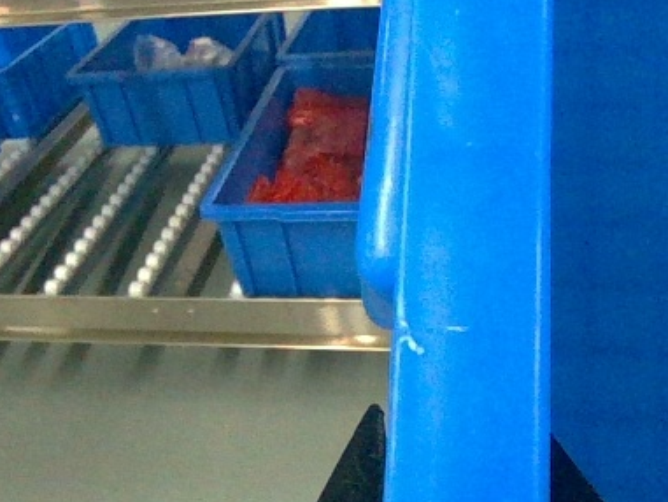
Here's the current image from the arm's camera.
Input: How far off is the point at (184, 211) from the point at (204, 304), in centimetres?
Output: My estimate is 28.4 centimetres.
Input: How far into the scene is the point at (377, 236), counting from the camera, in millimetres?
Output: 77 millimetres or so.
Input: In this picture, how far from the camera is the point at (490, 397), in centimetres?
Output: Close to 6.6 centimetres.
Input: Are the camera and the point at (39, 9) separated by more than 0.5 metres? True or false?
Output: true
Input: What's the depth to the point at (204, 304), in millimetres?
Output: Roughly 1091 millimetres from the viewpoint.
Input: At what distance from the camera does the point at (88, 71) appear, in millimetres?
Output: Somewhere near 1500 millimetres.
